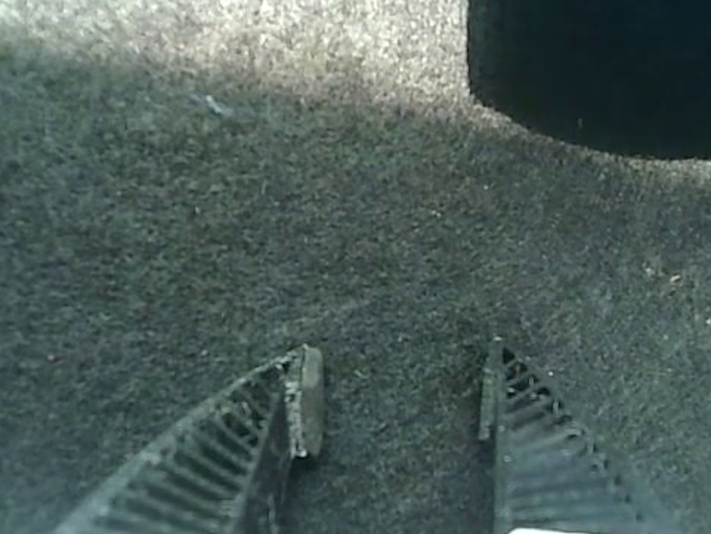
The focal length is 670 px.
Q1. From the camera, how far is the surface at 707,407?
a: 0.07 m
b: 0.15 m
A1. b

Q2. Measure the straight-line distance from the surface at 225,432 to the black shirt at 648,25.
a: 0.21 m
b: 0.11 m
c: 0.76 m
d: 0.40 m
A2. b

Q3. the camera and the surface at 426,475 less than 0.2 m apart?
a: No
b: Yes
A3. b

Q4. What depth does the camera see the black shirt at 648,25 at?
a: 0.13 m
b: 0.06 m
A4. a

